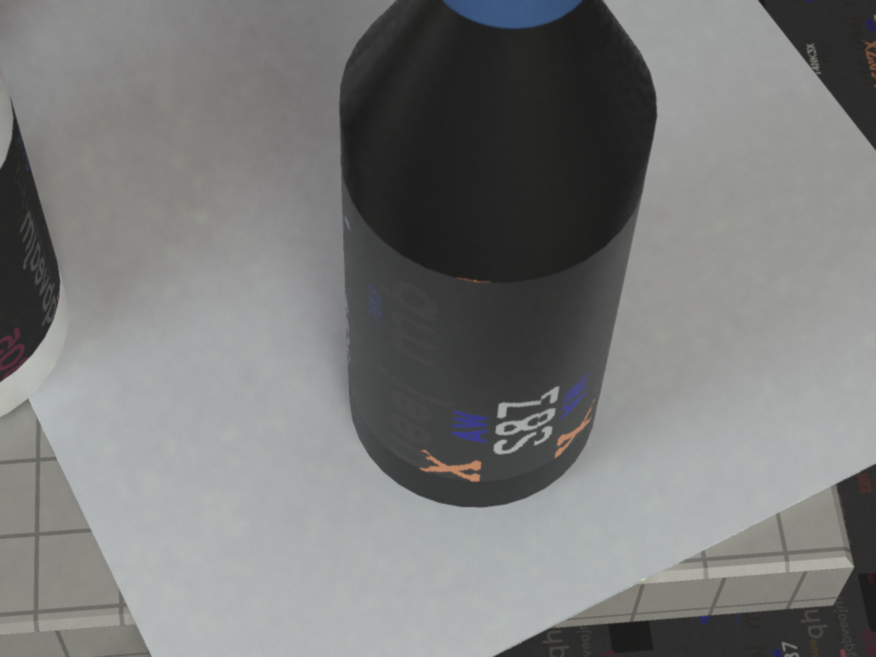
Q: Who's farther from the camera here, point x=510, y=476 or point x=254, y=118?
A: Point x=254, y=118.
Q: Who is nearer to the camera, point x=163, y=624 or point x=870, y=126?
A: Point x=163, y=624.
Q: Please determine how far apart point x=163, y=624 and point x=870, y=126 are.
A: 106.9 cm.
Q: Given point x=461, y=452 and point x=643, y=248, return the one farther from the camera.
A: Point x=643, y=248.
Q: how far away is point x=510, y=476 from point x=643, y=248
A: 8.5 cm.
